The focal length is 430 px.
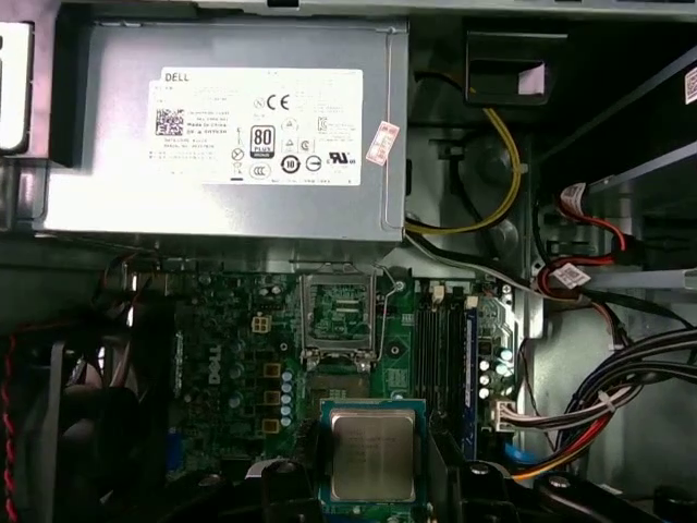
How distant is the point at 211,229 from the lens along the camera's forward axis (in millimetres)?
154

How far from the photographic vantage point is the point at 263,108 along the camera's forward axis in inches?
6.10

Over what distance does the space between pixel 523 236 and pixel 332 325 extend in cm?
14.7

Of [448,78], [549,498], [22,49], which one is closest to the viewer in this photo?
[549,498]

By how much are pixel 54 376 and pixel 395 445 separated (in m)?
0.12

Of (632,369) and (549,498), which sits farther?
(632,369)

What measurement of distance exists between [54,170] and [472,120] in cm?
24.6

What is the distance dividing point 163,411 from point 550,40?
0.26 metres

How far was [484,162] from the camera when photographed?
0.31 m

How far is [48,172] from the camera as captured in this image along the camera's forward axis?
15.4 cm

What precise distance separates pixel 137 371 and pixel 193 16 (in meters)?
0.17

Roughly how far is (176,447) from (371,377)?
13.8 cm

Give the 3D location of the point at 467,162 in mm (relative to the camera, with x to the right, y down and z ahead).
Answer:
(86, -74, 306)

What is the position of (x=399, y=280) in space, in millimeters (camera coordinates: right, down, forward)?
(35, 9, 291)

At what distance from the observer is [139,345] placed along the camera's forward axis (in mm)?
219

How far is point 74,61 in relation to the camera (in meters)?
0.15

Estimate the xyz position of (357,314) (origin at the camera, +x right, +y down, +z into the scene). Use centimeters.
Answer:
(0.7, 3.1, 29.1)

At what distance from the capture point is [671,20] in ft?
0.49

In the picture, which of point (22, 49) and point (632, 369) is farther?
point (632, 369)

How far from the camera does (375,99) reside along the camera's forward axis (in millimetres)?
155

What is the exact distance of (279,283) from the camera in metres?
0.29

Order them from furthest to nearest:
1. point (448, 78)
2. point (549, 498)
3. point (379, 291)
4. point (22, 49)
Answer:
point (379, 291), point (448, 78), point (22, 49), point (549, 498)

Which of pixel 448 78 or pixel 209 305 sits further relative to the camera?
pixel 209 305
